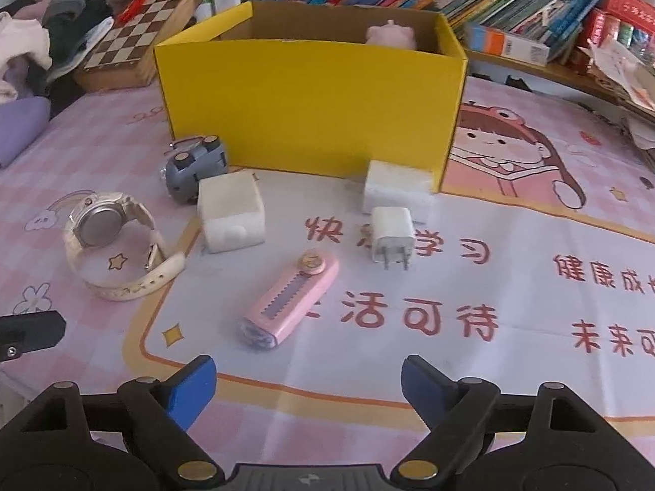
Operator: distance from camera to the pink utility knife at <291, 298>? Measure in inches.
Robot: Depth: 8.5 inches.
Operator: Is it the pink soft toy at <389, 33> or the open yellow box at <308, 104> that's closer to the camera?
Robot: The open yellow box is the nearer one.
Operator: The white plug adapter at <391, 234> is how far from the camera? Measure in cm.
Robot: About 23.3 centimeters from the camera.
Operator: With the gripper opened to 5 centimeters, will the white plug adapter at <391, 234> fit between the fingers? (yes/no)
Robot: Yes.
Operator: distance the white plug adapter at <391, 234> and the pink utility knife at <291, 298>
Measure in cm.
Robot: Best guess: 7.6 centimeters.
